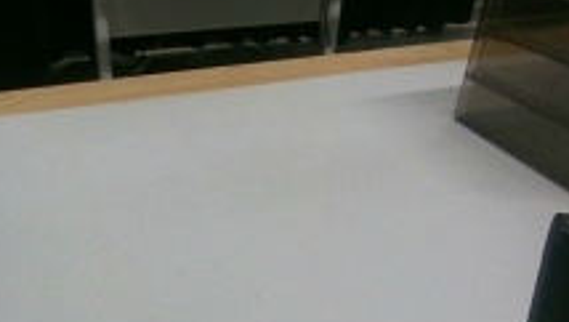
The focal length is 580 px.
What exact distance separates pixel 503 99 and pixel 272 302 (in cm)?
23.2

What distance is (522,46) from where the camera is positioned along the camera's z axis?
39.0 centimetres

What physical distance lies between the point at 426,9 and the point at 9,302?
8.767 feet

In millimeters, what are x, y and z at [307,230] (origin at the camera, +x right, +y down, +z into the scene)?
(11, 38, 314)

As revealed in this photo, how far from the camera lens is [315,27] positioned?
2.39 meters

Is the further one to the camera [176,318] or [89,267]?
[89,267]

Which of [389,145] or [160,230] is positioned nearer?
[160,230]

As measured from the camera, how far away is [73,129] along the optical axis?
39.6 cm

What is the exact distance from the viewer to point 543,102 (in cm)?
38.1

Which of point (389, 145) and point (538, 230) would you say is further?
point (389, 145)

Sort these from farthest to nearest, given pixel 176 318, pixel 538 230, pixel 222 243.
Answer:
1. pixel 538 230
2. pixel 222 243
3. pixel 176 318

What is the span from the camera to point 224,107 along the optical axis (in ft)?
1.45

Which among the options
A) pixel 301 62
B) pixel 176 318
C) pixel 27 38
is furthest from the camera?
pixel 27 38

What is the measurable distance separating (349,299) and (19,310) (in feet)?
0.49

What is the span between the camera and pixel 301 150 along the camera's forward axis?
39.3 centimetres

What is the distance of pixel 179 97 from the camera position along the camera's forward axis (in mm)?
455

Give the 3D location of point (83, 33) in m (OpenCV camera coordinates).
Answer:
(-0.747, -0.475, 2.112)

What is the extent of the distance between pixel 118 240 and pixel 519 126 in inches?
10.52

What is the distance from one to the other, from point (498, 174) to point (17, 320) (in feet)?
0.97

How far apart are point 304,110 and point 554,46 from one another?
16.5 centimetres

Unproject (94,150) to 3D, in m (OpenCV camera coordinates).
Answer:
(-0.126, -0.007, 0.371)

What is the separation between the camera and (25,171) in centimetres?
34.2

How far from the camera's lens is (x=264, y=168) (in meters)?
0.37
